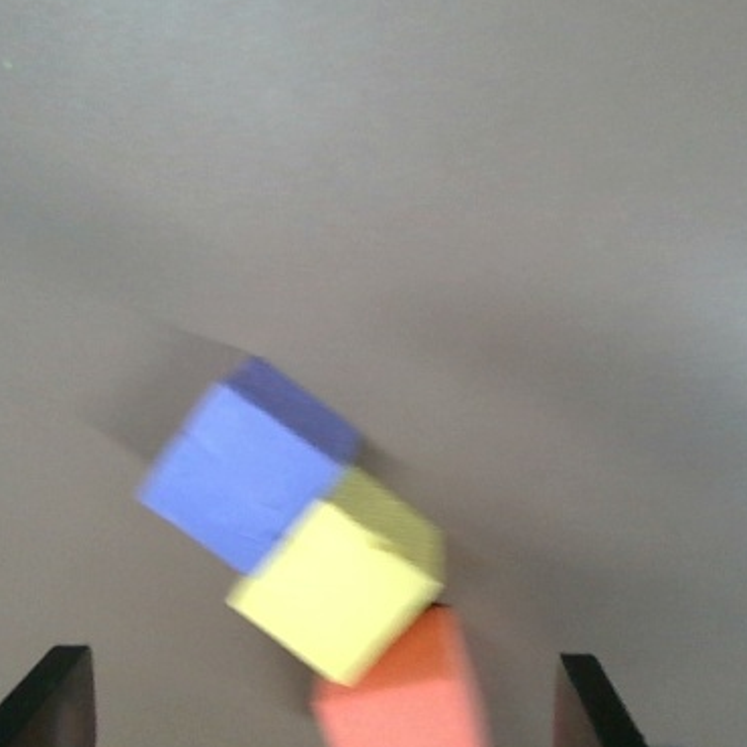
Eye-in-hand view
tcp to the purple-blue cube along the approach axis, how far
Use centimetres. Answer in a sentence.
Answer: In the pointing direction, the distance still to close between the jaws and the purple-blue cube is 14.8 centimetres.
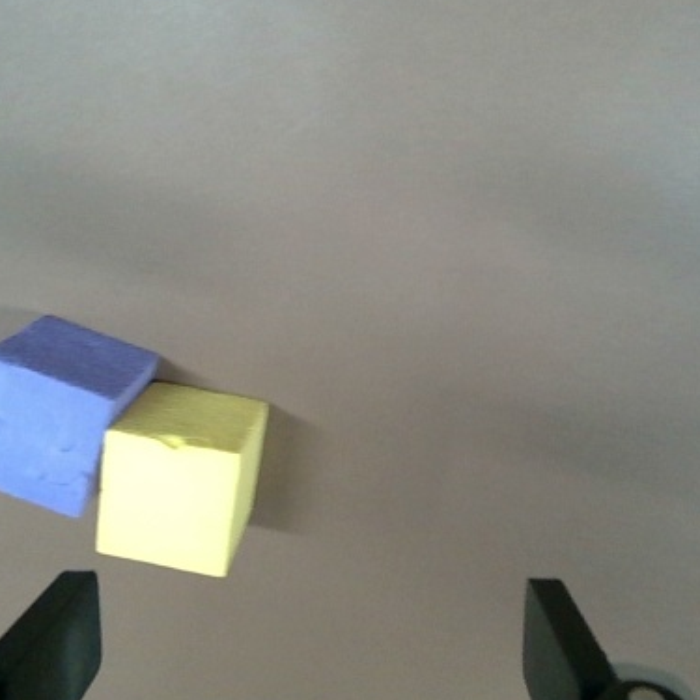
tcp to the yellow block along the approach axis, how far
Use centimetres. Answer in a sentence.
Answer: In the pointing direction, the distance still to close between the jaws and the yellow block is 14.7 centimetres.
